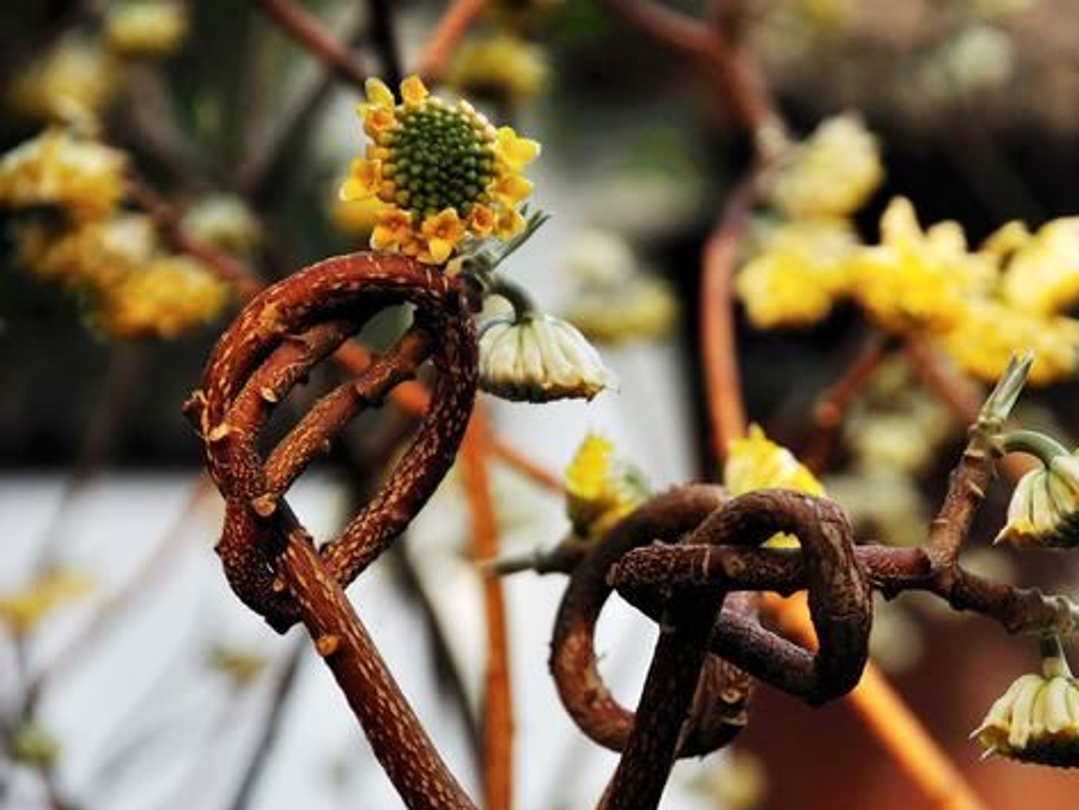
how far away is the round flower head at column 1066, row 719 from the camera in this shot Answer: From where the picture was taken, the round flower head at column 1066, row 719 is about 46.4 cm away.
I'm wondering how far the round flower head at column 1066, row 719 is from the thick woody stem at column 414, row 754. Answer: The actual distance between the thick woody stem at column 414, row 754 and the round flower head at column 1066, row 719 is close to 11.5 cm.
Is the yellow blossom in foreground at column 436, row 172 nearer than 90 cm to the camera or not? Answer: Yes
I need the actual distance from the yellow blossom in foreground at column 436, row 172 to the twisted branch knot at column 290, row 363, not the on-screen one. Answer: The distance of the yellow blossom in foreground at column 436, row 172 from the twisted branch knot at column 290, row 363 is about 4.3 cm.
